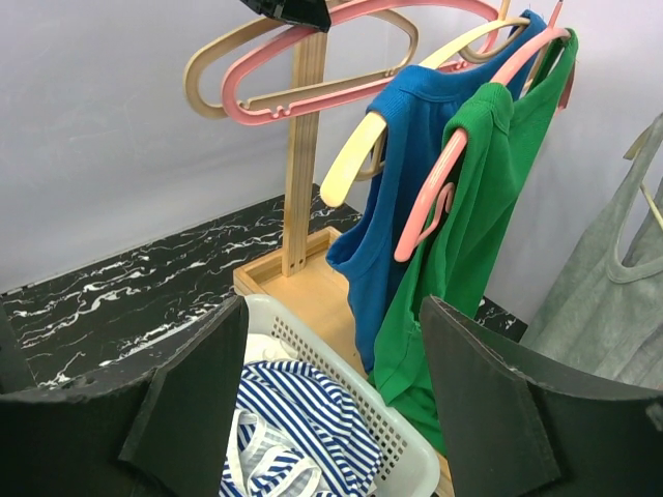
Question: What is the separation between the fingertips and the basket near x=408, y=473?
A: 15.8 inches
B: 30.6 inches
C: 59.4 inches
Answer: A

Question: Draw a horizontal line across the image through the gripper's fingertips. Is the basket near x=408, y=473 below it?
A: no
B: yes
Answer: B

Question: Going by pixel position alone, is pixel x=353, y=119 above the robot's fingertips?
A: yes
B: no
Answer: A

